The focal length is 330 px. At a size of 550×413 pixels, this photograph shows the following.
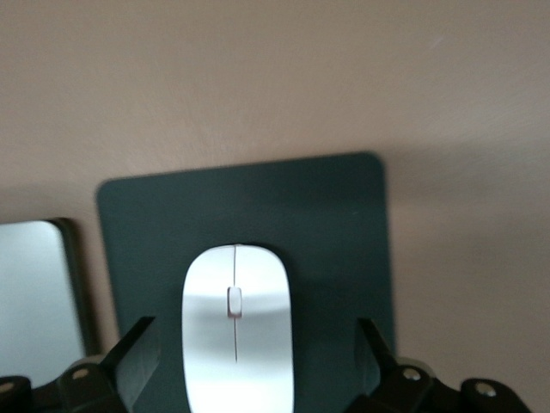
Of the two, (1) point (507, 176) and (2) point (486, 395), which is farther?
(1) point (507, 176)

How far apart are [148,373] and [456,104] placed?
0.194 metres

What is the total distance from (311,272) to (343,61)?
11.1 cm

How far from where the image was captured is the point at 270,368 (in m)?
0.167

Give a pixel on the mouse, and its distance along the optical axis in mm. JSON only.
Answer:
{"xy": [235, 324], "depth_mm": 163}

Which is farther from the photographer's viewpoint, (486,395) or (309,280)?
(309,280)

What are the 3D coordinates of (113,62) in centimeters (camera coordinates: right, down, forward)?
(-8.7, -7.8, 17.4)

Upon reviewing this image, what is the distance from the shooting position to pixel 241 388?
167 millimetres

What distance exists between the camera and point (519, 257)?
0.178 m

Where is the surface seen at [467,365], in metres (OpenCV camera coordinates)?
(0.107, 0.088, 0.186)

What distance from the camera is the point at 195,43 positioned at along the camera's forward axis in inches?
6.74

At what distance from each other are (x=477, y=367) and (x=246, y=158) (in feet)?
0.572

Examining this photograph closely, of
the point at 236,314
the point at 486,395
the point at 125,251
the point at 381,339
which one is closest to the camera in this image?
the point at 486,395

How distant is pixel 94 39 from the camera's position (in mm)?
173

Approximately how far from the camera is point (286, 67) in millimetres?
171

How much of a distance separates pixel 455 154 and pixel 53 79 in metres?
0.216

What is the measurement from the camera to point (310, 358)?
0.187 metres

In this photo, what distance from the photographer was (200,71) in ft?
0.566
